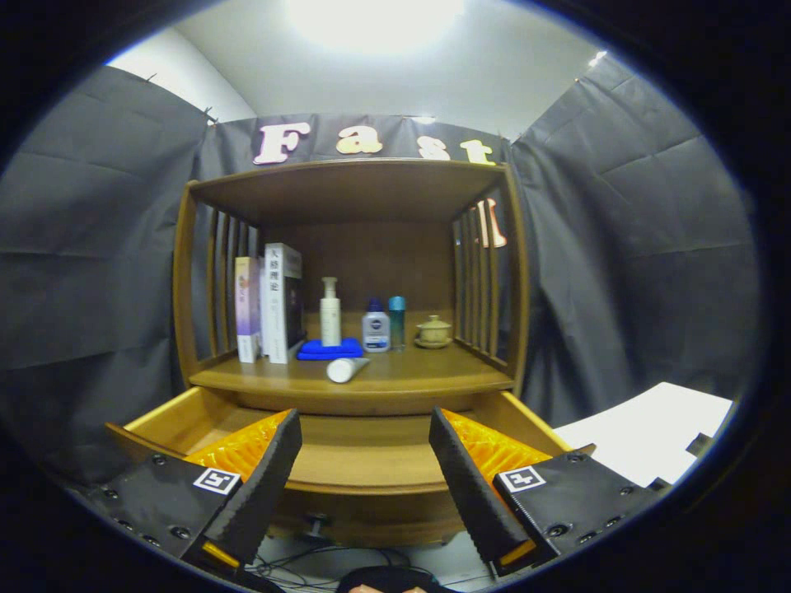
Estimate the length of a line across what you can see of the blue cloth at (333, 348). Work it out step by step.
Physical span: about 13.2 cm
Opposite edges: (298, 350), (361, 347)
Apparent span = sqrt((361 - 298)^2 + (350 - 347)^2) = 63 px
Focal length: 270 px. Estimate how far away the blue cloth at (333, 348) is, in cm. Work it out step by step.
Distance = focal length * physical span / apparent span = 270 * 13.2 / 63 = 56.6 cm
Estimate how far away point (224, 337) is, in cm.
50.5
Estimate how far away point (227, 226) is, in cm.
50.7
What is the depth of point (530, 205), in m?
1.09
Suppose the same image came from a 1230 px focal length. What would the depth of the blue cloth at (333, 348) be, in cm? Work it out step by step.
Distance = focal length * physical span / apparent span = 1230 * 13.2 / 63 = 257.7 cm
